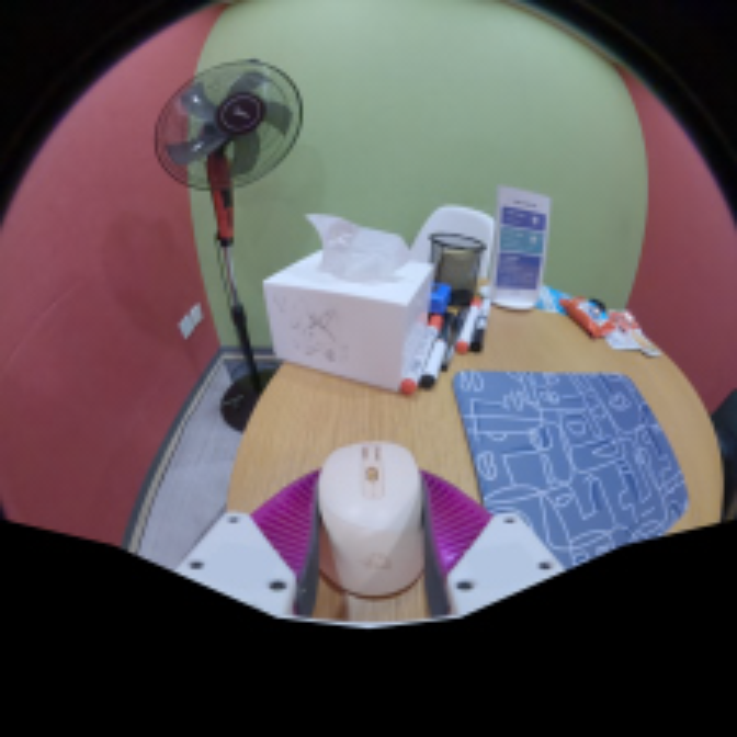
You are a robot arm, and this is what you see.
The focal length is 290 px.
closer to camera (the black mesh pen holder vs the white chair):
The black mesh pen holder.
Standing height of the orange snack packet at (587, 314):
3.2 centimeters.
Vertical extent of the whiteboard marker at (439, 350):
1.6 centimeters.
